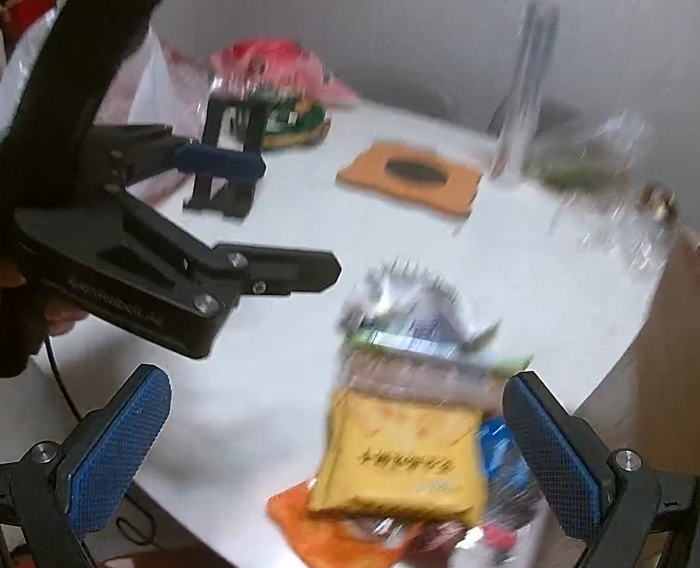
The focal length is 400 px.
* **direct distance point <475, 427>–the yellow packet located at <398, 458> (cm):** 5.9
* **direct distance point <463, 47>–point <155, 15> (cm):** 120.6
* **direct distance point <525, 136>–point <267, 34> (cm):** 120.2
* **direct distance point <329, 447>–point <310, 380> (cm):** 5.5
